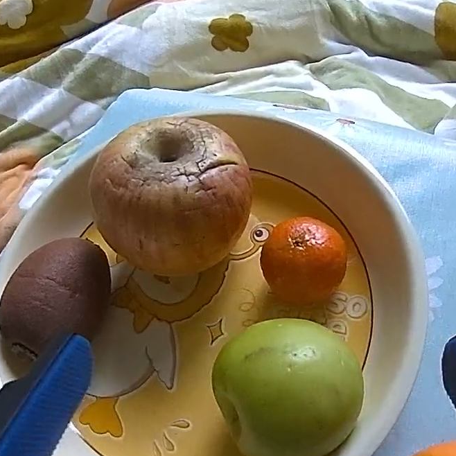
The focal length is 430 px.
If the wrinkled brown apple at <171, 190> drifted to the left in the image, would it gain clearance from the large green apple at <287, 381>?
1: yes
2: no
1: yes
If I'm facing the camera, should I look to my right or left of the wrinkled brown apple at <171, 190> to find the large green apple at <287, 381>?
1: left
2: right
1: left
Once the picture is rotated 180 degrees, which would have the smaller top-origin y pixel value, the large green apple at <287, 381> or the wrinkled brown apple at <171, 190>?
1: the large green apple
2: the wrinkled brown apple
1: the large green apple
